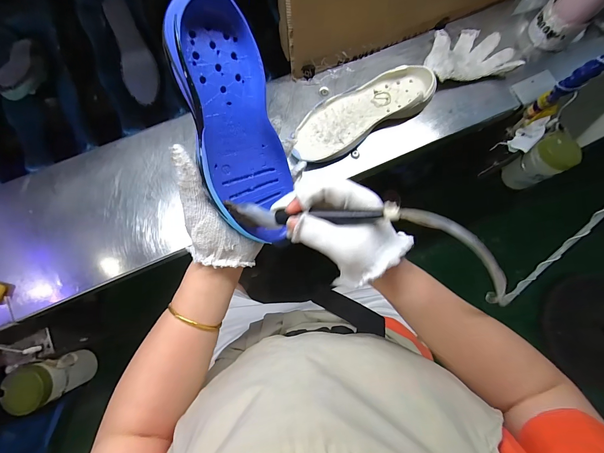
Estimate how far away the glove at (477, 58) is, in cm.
56.8
